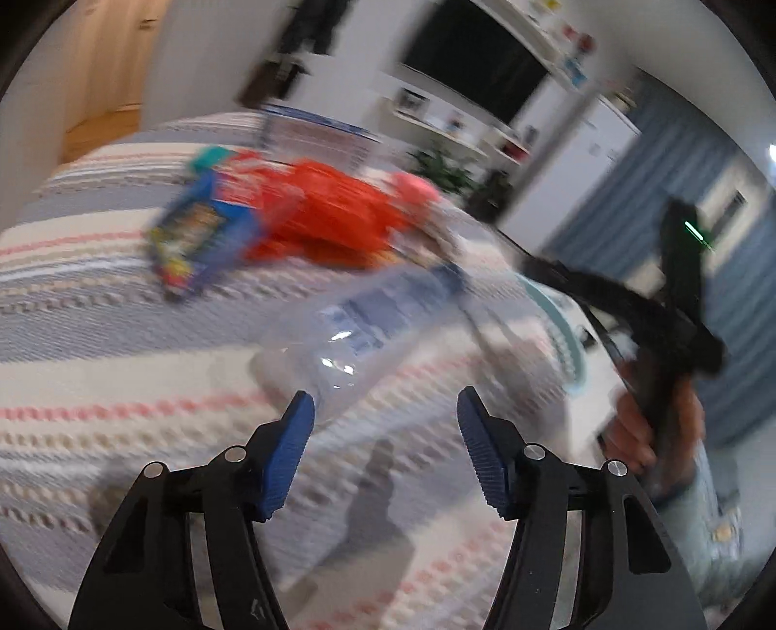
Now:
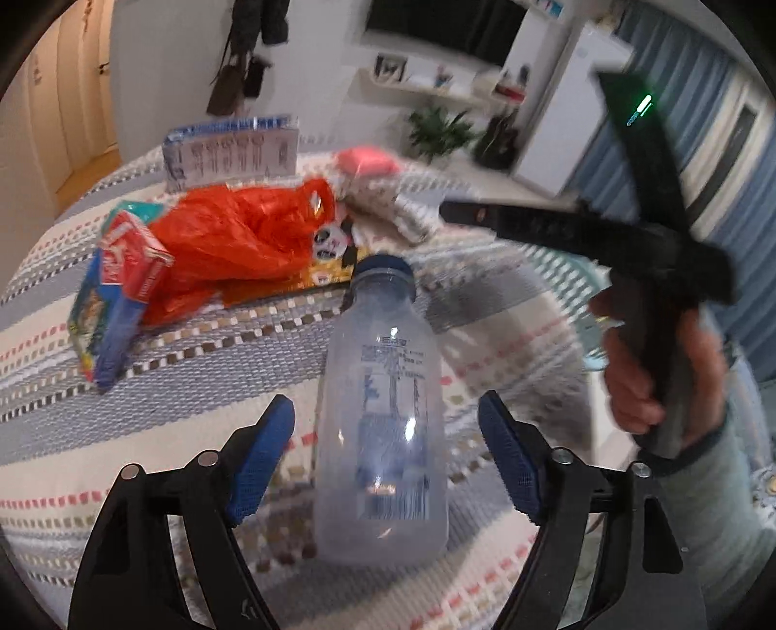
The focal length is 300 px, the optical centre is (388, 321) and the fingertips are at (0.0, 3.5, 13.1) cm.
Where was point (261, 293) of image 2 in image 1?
[341, 260]
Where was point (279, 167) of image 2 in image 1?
[350, 171]
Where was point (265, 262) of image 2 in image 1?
[368, 237]
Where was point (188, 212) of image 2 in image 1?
[317, 174]
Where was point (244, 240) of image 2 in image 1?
[361, 214]
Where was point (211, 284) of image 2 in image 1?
[304, 240]
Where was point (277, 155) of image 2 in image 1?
[353, 161]
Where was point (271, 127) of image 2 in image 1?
[354, 133]
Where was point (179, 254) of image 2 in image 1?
[306, 204]
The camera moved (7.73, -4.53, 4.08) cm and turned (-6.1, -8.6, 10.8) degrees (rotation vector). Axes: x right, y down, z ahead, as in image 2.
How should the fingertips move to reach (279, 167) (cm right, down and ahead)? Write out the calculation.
Same point in image 1: (350, 171)
Lens distortion: too large to triangulate
Depth ≈ 26.2 cm
Right of the camera ≈ -11.2 cm
Down from the camera ≈ -15.8 cm
Offset = (right, down, depth) - fingertips = (-11.2, -15.8, 26.2) - (0.0, 3.5, 13.1) = (-11.2, -19.3, 13.1) cm
Is that point where the fingertips would close? no
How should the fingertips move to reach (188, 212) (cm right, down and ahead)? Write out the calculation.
Same point in image 1: (317, 174)
Lens distortion: too large to triangulate
Depth ≈ 14.7 cm
Right of the camera ≈ -12.5 cm
Down from the camera ≈ -6.9 cm
Offset = (right, down, depth) - fingertips = (-12.5, -6.9, 14.7) - (0.0, 3.5, 13.1) = (-12.5, -10.4, 1.6) cm
Is that point where the fingertips would close? no
